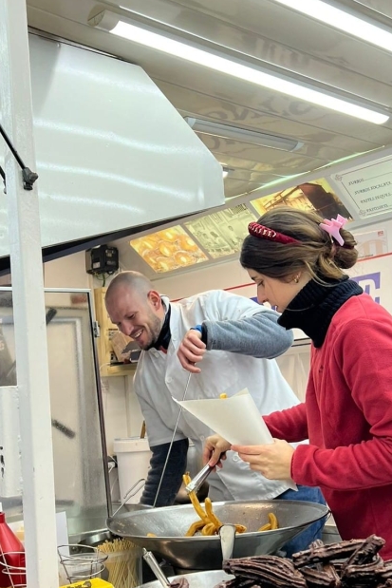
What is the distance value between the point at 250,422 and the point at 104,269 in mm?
4468

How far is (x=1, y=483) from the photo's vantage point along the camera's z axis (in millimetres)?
1903

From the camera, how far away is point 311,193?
447cm

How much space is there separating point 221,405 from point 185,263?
4036 millimetres

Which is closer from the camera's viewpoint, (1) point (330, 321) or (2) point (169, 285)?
(1) point (330, 321)

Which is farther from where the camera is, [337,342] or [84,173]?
[84,173]

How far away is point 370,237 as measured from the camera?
4.28m

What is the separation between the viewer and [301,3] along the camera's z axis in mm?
2605

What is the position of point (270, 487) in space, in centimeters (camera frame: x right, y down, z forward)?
(26, 67, 243)

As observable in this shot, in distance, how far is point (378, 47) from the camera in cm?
287

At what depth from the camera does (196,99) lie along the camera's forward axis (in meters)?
3.38

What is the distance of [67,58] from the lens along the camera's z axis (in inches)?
112

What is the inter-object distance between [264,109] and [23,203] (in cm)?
216

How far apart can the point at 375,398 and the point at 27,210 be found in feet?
2.69

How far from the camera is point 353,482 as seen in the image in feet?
4.51

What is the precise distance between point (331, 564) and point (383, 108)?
10.0 ft

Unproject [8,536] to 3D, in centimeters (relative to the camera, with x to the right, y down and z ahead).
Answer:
(-47, 60, 177)

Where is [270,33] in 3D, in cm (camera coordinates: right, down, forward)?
(29, -98, 279)

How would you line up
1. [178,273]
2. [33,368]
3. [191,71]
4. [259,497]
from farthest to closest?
1. [178,273]
2. [191,71]
3. [259,497]
4. [33,368]

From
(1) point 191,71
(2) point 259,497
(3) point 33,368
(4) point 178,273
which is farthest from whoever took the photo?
(4) point 178,273

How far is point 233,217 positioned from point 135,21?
2353 millimetres

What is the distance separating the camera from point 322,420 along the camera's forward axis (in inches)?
62.9

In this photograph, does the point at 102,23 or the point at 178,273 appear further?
the point at 178,273
